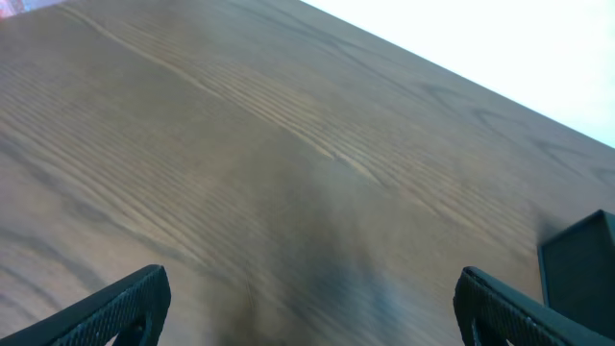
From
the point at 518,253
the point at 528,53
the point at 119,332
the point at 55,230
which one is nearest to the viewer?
the point at 119,332

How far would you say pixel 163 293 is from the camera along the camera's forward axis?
0.098m

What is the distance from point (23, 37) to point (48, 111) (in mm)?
143

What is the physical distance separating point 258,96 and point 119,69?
0.568 ft

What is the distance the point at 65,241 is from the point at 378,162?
316 millimetres

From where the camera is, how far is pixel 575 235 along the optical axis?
12.31 inches

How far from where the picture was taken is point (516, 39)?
0.518m

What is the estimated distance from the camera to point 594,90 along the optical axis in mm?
513

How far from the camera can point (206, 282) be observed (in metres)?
0.251

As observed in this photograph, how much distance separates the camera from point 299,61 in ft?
1.584

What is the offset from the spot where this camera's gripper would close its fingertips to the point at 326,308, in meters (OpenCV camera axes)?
(0.014, 0.079, 0.164)

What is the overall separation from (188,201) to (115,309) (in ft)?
0.756

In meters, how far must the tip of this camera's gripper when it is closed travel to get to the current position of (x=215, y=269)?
0.187

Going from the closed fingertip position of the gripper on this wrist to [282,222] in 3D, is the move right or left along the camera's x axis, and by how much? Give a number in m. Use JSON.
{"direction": "left", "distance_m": 0.026}

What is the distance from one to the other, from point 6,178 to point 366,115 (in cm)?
39.0

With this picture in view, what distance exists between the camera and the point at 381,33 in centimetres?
60.8

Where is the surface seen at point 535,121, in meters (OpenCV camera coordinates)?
(0.392, -0.091, 0.537)

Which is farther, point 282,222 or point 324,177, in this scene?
point 324,177

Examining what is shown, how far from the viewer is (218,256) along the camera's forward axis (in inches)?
10.50

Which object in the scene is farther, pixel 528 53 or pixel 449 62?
pixel 449 62

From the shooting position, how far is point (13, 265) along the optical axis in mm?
228

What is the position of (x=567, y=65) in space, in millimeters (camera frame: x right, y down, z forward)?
(424, -178, 508)

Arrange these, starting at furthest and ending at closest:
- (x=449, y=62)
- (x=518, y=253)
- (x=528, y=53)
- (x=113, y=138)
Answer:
1. (x=449, y=62)
2. (x=528, y=53)
3. (x=518, y=253)
4. (x=113, y=138)

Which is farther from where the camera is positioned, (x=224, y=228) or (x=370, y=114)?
(x=370, y=114)

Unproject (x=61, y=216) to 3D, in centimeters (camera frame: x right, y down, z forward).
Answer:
(-20.7, 3.6, 25.8)

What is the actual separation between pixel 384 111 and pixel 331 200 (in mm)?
190

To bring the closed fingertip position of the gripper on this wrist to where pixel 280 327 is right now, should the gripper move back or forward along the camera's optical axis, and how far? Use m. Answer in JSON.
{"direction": "forward", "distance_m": 0.147}
